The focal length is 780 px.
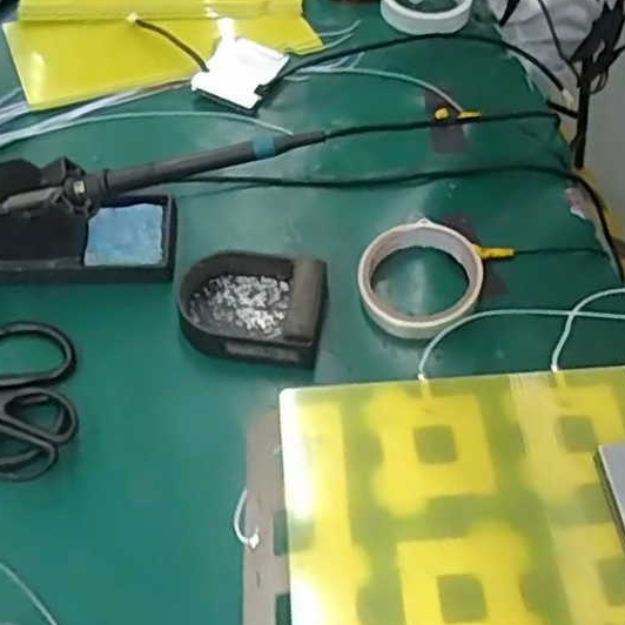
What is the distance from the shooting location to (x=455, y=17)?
0.76m

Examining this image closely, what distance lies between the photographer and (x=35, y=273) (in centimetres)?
57.1

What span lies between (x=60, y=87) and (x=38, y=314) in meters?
0.30

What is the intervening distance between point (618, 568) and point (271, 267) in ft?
1.05

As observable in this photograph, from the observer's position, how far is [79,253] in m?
0.57

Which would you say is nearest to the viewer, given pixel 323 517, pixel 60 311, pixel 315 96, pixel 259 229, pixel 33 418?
pixel 323 517

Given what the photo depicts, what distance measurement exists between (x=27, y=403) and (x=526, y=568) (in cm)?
33.5

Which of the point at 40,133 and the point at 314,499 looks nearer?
the point at 314,499

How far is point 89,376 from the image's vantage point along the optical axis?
21.33 inches

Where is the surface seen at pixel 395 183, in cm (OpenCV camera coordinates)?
(6.9, -10.7, 64.0)

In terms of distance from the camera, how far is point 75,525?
0.49m

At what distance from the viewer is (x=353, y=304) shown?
1.911ft

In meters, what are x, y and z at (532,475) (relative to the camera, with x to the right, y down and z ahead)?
(0.102, 0.074, 0.359)

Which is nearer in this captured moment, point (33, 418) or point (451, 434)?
point (451, 434)

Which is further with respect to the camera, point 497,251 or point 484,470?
point 497,251

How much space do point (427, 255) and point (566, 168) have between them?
173mm

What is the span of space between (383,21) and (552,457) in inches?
21.02

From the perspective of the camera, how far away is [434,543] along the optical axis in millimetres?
340

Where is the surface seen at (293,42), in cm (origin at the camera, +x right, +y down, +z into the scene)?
(-1.8, -26.0, 74.3)

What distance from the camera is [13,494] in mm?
494

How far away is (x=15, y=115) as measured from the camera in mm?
674

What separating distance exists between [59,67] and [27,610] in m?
0.51

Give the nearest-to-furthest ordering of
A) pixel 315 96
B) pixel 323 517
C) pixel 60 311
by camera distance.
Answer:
1. pixel 323 517
2. pixel 60 311
3. pixel 315 96
